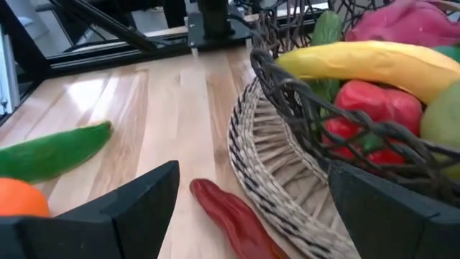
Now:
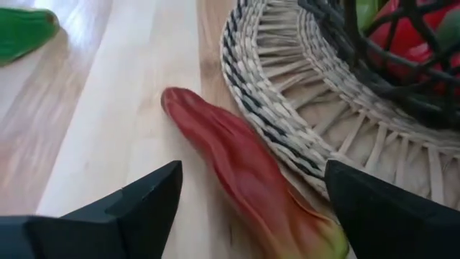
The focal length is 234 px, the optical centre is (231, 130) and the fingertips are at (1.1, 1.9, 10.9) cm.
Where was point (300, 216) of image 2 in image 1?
out of view
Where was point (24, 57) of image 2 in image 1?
[93, 156]
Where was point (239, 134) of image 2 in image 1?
[243, 213]
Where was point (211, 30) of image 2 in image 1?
[220, 123]
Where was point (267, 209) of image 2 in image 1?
out of view
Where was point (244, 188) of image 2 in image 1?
[247, 252]
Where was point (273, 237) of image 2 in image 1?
out of view
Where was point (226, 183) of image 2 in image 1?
[237, 250]
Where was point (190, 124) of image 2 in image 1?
[211, 208]
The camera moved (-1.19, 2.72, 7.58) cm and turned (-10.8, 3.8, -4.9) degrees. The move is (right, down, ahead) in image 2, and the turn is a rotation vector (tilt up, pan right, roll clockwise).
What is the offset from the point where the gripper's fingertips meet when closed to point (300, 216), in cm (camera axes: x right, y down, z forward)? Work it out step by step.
In image 1: out of view, so can't triangulate
Depth ≈ 9.3 cm
Right of the camera = (x − centre x) × depth / focal length = (300 − 231) × 9.3 / 234 = 2.7 cm
Down from the camera = (y − centre y) × depth / focal length = (216 − 130) × 9.3 / 234 = 3.4 cm
Offset = (right, down, depth) − fingertips = (2.7, 3.4, 9.3) − (1.1, 1.9, 10.9) = (1.6, 1.5, -1.6) cm
Between the fingers? yes
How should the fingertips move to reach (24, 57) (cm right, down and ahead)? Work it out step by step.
In image 1: (93, 156)
Lens distortion: small
Without the rotation = (93, 156) rotated by (10.8, -3.8, 4.9) degrees = (71, 99)
Parallax in x = 71 − 24 = 47 px
Pixels from centre = 71 − 231 = -160 px
Depth = (focal length × move right − pixels from centre × move ahead) / parallax = (234 × (-1.19) − (-160) × 7.58) / 47 = (-278.46 − (-1212.8)) / 47 = 934.34 / 47 = 19.9 cm
Right of the camera ≈ -17.9 cm
Down from the camera ≈ -6.3 cm
Offset = (right, down, depth) − fingertips = (-17.9, -6.3, 19.9) − (1.1, 1.9, 10.9) = (-19.0, -8.2, 9.0) cm
Between the fingers? no
